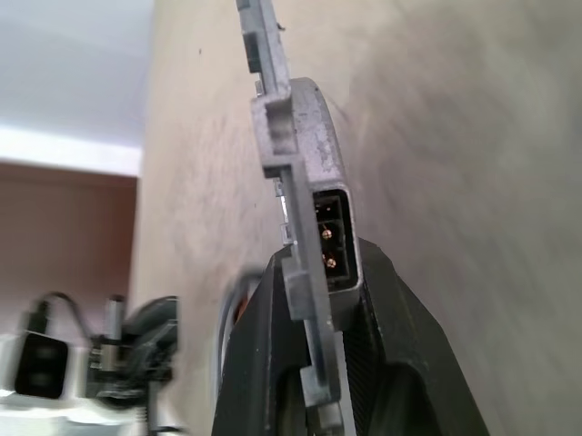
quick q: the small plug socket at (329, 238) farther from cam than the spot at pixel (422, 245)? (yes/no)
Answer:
no
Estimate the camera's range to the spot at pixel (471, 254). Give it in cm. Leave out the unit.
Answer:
9.3
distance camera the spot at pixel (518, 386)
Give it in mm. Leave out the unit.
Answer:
82
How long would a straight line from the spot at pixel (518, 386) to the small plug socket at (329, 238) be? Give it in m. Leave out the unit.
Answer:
0.059
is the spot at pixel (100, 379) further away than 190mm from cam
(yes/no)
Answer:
yes
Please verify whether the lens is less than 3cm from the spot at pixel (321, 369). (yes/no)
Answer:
no
